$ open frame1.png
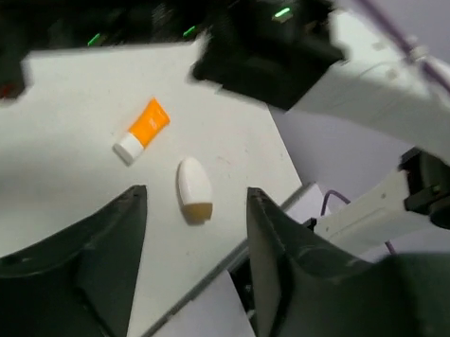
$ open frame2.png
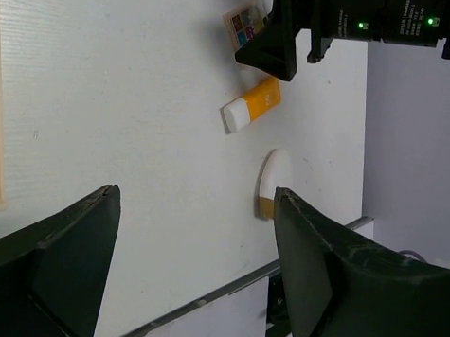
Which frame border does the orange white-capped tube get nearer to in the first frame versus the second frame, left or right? Left.
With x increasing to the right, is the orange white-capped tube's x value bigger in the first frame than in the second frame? No.
